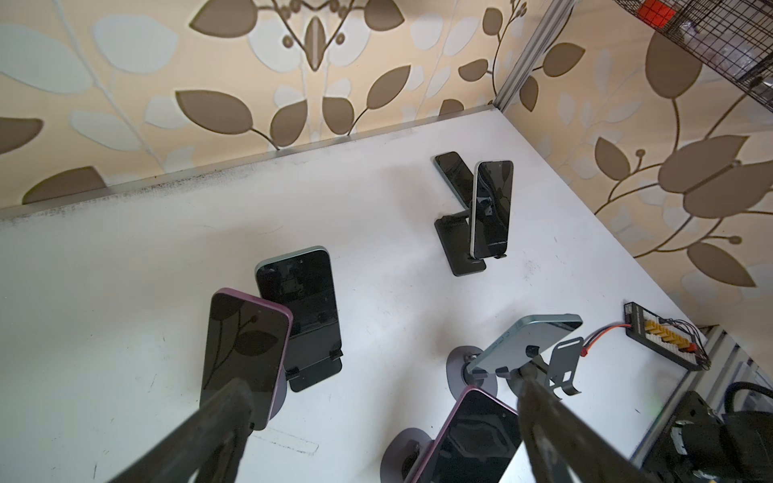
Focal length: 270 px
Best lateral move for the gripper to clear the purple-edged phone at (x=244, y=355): right.
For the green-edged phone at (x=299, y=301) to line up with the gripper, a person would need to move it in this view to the right.
